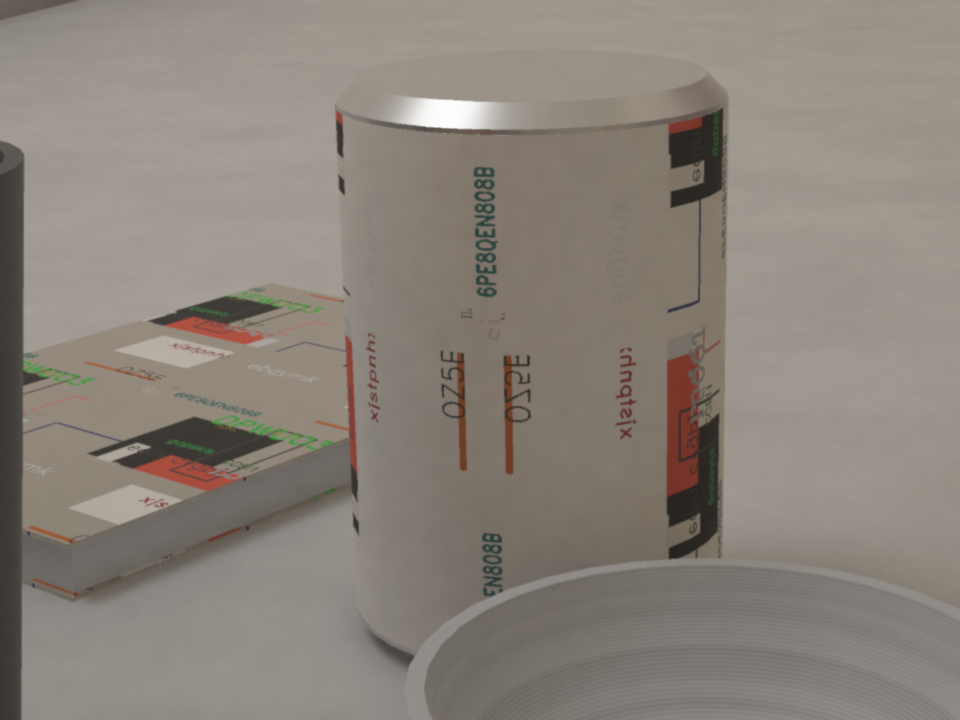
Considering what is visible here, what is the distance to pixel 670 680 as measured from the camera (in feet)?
1.127

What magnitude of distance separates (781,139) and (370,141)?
0.576 metres

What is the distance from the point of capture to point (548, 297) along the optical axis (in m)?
0.350

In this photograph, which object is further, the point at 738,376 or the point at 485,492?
the point at 738,376

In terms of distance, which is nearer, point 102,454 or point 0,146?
point 0,146

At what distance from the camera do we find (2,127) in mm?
984

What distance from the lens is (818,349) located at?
58.4 centimetres

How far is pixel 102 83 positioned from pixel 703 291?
804 mm

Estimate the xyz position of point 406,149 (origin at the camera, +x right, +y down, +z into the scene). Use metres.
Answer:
(-0.013, -0.037, 0.350)

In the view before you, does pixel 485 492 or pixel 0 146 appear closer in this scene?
pixel 0 146

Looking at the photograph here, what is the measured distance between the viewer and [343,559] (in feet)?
1.432

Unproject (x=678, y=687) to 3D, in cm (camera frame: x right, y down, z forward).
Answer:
(3.4, 5.6, 34.3)

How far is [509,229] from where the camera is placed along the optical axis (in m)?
0.346

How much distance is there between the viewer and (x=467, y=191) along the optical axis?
0.346m

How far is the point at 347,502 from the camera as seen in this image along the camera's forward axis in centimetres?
47.0

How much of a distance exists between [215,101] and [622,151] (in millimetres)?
727

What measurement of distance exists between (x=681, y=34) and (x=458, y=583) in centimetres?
93.7
